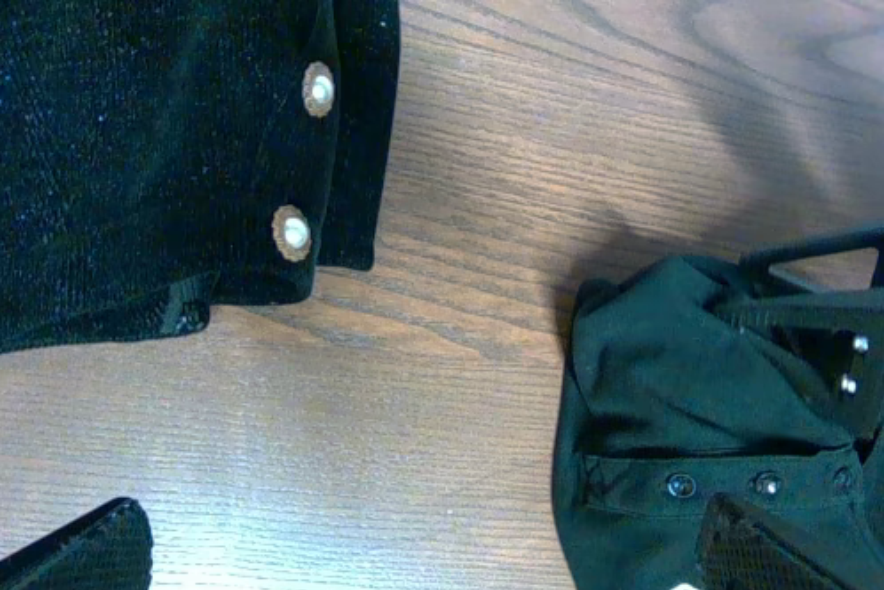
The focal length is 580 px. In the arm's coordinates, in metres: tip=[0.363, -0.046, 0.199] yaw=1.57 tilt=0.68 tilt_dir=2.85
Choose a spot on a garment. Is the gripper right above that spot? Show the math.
Garment: pixel (102, 148)
Going straight down, the gripper lands at: (315, 460)
Offset right in the image ~ -0.102 m
Offset up in the image ~ 0.134 m
Image right, in the arm's axes = (cos(yaw), sin(yaw)) = (cos(1.57), sin(1.57)) = (0.001, 1.000)
Image up, in the arm's axes = (-sin(yaw), cos(yaw)) = (-1.000, 0.001)
Move = offset right * image right + offset up * image up = -0.102 * (0.001, 1.000) + 0.134 * (-1.000, 0.001) = (-0.134, -0.102) m
Goal = tip + move = (0.363, -0.046) + (-0.134, -0.102) = (0.229, -0.148) m
Distance to move = sqrt((-0.134)**2 + (-0.102)**2) = 0.168 m
Lined up (within 0.02 m)? 0.168 >= 0.02, so no
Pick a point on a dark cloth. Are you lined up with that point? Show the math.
Dark cloth: pixel (694, 402)
Going straight down, the gripper lands at: (315, 460)
Offset right in the image ~ 0.182 m
Offset up in the image ~ 0.031 m
Image right, in the arm's axes = (cos(yaw), sin(yaw)) = (cos(1.57), sin(1.57)) = (0.001, 1.000)
Image up, in the arm's axes = (-sin(yaw), cos(yaw)) = (-1.000, 0.001)
Move = offset right * image right + offset up * image up = 0.182 * (0.001, 1.000) + 0.031 * (-1.000, 0.001) = (-0.031, 0.182) m
Goal = tip + move = (0.363, -0.046) + (-0.031, 0.182) = (0.332, 0.136) m
Distance to move = sqrt((-0.031)**2 + 0.182**2) = 0.185 m
Lined up (within 0.02 m)? 0.185 >= 0.02, so no
